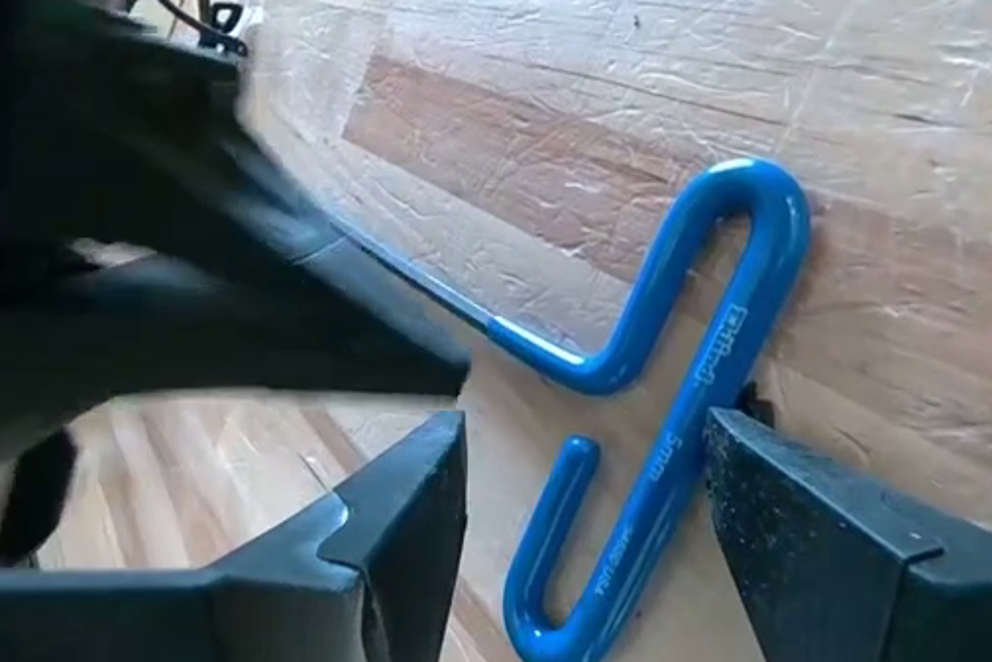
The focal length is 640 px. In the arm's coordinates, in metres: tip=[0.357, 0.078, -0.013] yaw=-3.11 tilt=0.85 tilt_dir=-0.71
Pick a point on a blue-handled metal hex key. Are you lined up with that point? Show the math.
Blue-handled metal hex key: pixel (686, 421)
Where the gripper would land, going straight down: (637, 435)
Offset right in the picture ≈ 0.012 m
Offset up in the picture ≈ 0.003 m
Picture right, in the arm's axes = (cos(yaw), sin(yaw)) = (cos(-3.11), sin(-3.11)) = (-1.000, -0.032)
Picture up, in the arm's axes = (-sin(yaw), cos(yaw)) = (0.032, -1.000)
Move = offset right × picture right + offset up × picture up = 0.012 × (-1.000, -0.032) + 0.003 × (0.032, -1.000) = (-0.012, -0.003) m
Target = tip + move = (0.357, 0.078) + (-0.012, -0.003) = (0.345, 0.075) m
Length of the move = √((-0.012)² + (-0.003)²) = 0.012 m
Lined up (within 0.02 m)? 0.012 < 0.02, so yes
